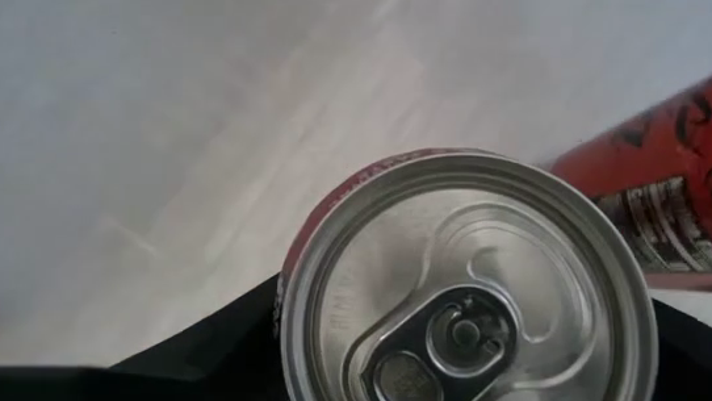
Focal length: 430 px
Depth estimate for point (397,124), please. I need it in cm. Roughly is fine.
22 centimetres
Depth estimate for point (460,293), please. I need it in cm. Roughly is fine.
7 centimetres
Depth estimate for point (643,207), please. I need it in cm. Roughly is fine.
12 centimetres
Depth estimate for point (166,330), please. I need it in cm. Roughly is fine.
20 centimetres
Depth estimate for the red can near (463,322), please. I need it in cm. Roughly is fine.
6 centimetres
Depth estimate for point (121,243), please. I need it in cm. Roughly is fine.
21 centimetres
